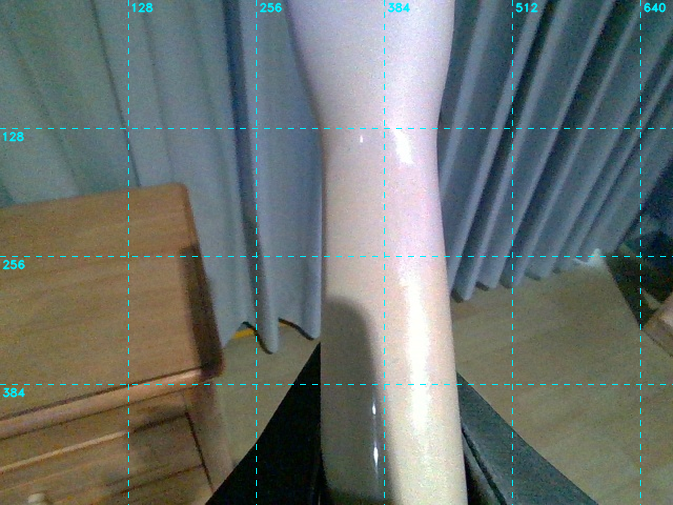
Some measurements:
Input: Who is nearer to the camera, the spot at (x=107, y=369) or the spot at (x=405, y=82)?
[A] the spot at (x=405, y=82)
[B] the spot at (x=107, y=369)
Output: A
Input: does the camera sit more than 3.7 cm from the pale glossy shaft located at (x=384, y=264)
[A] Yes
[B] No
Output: A
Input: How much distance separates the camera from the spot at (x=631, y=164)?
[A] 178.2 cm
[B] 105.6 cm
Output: B
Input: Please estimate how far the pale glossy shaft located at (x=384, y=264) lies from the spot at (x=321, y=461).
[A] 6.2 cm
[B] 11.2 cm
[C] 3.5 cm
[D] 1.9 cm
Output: C
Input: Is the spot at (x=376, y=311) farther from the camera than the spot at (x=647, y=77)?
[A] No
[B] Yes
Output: A
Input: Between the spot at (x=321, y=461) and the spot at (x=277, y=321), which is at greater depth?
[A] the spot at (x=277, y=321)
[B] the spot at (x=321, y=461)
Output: A
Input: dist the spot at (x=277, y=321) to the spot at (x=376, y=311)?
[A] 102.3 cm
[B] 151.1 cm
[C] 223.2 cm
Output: A
